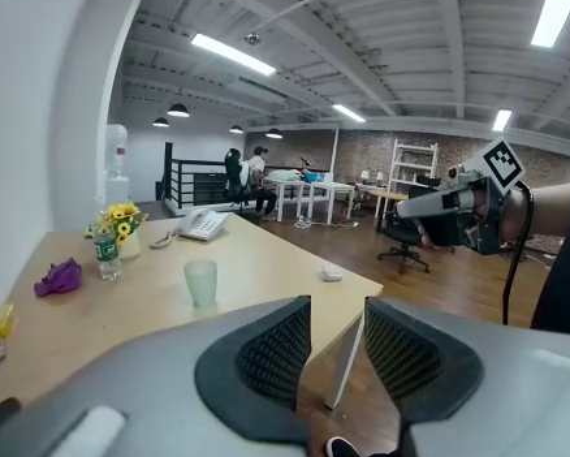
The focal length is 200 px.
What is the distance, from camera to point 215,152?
19.838 feet

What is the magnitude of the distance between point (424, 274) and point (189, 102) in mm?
7079

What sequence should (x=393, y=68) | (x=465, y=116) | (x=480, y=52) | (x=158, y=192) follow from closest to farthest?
(x=480, y=52), (x=393, y=68), (x=465, y=116), (x=158, y=192)

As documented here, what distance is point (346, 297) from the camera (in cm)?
53.5

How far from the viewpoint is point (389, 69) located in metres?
2.404

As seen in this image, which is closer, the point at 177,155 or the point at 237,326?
the point at 237,326

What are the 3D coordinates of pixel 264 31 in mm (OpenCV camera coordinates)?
(-483, -2888, 2171)

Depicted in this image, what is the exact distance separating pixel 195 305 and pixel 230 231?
0.534m

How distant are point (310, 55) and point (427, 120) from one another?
3182mm

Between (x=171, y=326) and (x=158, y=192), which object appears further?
(x=158, y=192)

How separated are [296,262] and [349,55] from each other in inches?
124.90

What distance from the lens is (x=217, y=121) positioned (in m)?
5.854

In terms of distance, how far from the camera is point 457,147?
10.644 feet

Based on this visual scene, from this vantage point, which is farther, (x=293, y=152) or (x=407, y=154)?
(x=293, y=152)

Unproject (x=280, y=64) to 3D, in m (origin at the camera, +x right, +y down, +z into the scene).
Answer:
(-0.250, -3.185, 3.155)

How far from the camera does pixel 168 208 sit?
4.000 meters

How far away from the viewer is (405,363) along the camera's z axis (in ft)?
0.194

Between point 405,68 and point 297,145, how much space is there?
409.5 cm

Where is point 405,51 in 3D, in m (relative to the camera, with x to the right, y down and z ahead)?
(1.594, -2.565, 1.798)

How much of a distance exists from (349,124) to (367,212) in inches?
106.61

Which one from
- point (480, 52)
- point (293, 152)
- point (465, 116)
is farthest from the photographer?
point (293, 152)

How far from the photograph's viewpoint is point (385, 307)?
3.23 inches

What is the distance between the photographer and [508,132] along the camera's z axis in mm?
2141
